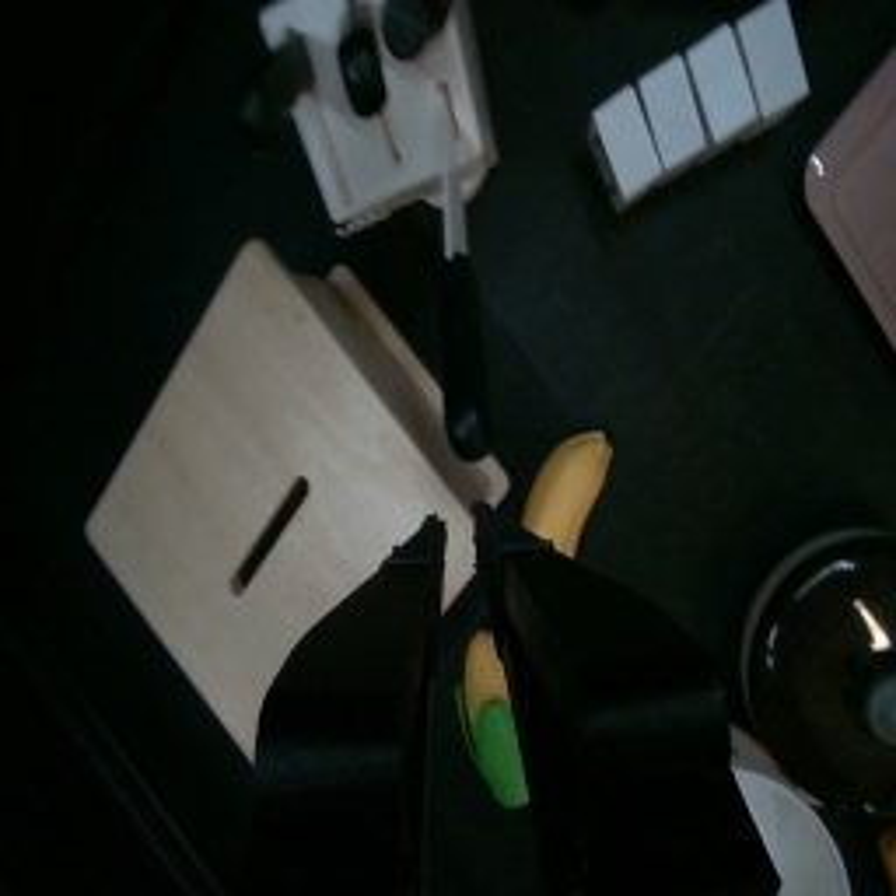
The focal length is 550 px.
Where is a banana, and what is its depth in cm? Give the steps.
Location: (568, 488)
Opposite edges: (540, 476), (595, 498)
Size in pixels = sqrt((595 - 540)^2 + (498 - 476)^2) = 59 px
Physical size: about 3.2 cm
Depth = focal length * physical size / size in pixels = 550 * 3.2 / 59 = 29.8 cm
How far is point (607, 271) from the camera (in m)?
0.316
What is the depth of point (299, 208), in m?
0.351
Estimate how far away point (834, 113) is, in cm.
28.4
